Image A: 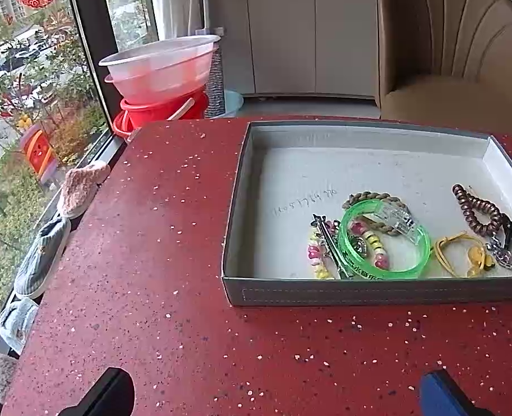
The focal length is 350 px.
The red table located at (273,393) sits 19.2 cm from the camera.
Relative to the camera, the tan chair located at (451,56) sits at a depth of 88.1 cm.
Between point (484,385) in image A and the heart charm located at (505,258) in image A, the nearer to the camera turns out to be point (484,385) in image A.
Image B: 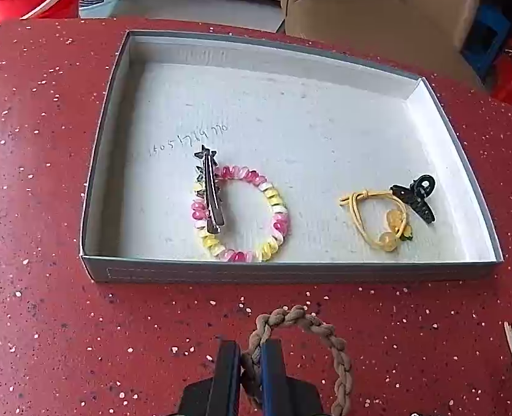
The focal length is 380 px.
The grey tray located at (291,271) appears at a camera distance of 20.7 cm.
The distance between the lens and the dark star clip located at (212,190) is 23.1 cm.
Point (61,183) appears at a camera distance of 23.3 cm.
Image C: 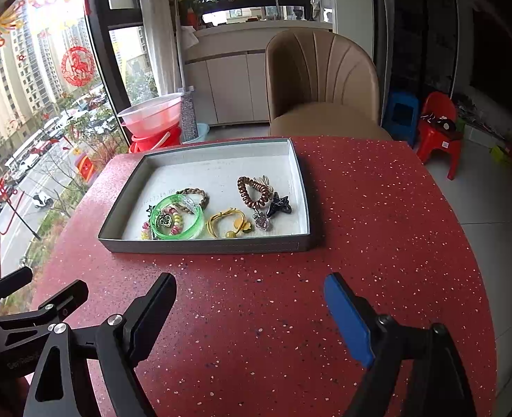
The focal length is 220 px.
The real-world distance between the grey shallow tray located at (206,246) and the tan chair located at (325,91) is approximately 97.5 cm.
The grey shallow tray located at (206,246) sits 23.9 cm from the camera.
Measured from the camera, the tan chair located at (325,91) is 89.2 cm away.
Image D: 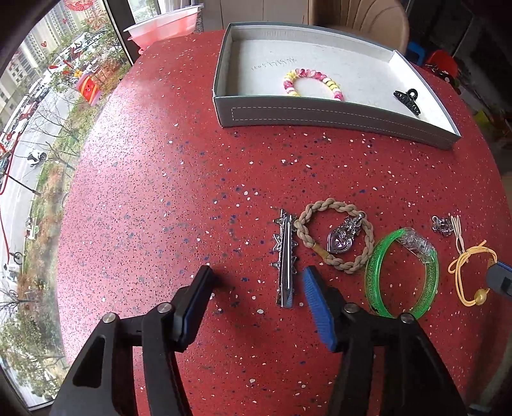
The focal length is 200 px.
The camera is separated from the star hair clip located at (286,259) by 12.6 cm.
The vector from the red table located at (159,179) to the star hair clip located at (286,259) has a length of 11.4 cm.
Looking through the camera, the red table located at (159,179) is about 14.3 cm away.
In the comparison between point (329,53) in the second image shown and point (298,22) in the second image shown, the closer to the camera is point (329,53) in the second image shown.
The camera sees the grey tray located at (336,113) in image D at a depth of 14.0 cm.
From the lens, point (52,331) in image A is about 23.7 cm away.
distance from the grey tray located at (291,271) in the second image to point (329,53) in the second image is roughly 22.0 cm
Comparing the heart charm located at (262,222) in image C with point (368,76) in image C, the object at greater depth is point (368,76) in image C.
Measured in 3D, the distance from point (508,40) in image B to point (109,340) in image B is 194.1 cm.
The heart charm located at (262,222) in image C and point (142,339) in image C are 22.0 cm apart.
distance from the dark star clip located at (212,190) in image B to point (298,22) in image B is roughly 58.1 cm
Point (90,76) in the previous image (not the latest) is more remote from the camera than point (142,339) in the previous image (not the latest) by 66.6 cm.
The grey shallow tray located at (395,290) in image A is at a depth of 21.5 cm.
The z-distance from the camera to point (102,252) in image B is 20.9 cm.
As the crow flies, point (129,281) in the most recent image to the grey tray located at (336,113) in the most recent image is 21.2 cm.
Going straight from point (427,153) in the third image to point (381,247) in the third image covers 147.6 cm.
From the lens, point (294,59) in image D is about 18.8 cm away.
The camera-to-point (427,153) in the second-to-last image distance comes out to 113.8 cm.
